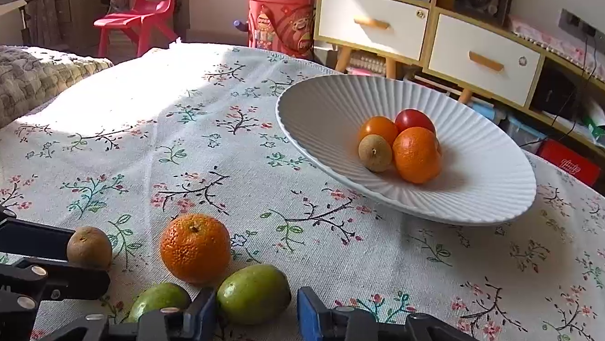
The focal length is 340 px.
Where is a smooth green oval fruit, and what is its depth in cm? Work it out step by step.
Location: (255, 293)
Edge pixels: (243, 268), (265, 322)
Span in pixels = sqrt((265 - 243)^2 + (322 - 268)^2) = 58 px
Real span: about 2.6 cm
Distance = focal length * real span / span in pixels = 340 * 2.6 / 58 = 15.2 cm
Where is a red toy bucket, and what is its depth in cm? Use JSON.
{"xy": [280, 18], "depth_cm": 105.6}
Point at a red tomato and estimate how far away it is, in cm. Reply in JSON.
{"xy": [410, 117], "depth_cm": 24.3}
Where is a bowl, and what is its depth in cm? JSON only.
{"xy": [484, 184], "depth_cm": 21.0}
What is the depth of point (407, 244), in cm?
19.1
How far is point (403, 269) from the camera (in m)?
0.176
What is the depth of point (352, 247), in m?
0.191
